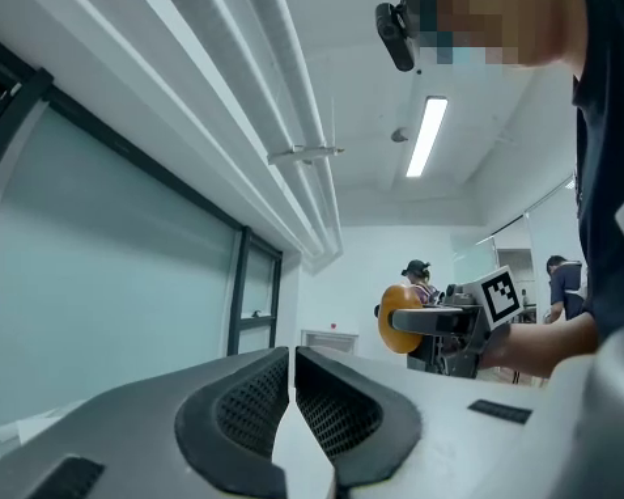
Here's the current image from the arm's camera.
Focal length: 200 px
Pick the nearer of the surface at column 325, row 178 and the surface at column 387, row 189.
the surface at column 325, row 178
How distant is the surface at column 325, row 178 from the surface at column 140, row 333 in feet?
5.0 ft
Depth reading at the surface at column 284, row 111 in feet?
5.9 ft
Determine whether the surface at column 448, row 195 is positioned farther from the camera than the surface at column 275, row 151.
yes
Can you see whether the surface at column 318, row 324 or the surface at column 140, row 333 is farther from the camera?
the surface at column 318, row 324
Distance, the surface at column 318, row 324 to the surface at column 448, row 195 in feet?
10.9 ft
